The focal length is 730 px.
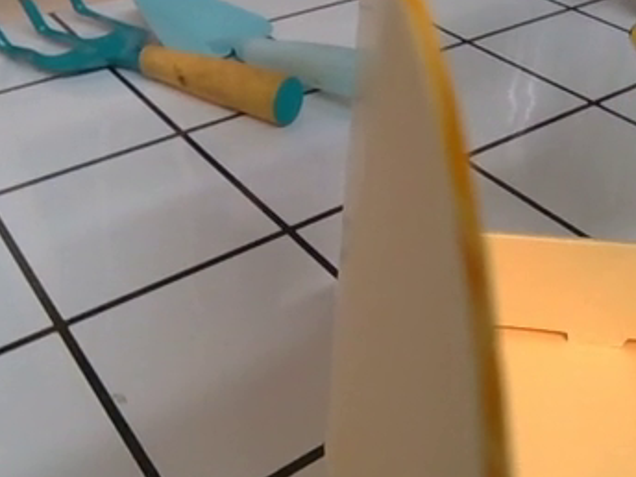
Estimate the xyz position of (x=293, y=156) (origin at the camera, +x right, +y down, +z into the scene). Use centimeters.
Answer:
(-1.2, -4.0, 35.8)

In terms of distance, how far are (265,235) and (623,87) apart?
0.785ft

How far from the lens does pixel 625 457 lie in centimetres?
21.4

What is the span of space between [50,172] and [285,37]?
188 millimetres

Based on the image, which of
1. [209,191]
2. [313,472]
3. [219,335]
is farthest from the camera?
[209,191]

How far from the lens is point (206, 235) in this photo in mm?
309

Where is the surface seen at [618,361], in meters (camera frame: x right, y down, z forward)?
(0.101, 0.041, 0.242)

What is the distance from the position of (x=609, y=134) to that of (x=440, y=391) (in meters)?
0.36

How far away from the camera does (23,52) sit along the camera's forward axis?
0.44m

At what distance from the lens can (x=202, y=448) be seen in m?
0.23

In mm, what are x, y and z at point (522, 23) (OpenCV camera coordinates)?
(136, -143, 490)

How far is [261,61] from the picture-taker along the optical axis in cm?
42.0

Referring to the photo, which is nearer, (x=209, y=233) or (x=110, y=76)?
(x=209, y=233)

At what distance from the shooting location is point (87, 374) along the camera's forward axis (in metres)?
0.25

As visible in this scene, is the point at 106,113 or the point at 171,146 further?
the point at 106,113

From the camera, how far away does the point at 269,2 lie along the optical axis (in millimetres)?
518

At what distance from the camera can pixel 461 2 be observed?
1.697 feet

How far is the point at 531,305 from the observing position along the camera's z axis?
9.54 inches

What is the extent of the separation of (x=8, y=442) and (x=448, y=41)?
35.3 centimetres

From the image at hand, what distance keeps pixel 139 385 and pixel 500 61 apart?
0.30m

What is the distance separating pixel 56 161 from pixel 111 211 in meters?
0.05

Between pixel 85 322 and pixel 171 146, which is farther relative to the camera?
pixel 171 146

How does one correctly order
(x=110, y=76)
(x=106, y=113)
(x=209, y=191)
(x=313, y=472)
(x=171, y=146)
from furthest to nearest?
(x=110, y=76) → (x=106, y=113) → (x=171, y=146) → (x=209, y=191) → (x=313, y=472)
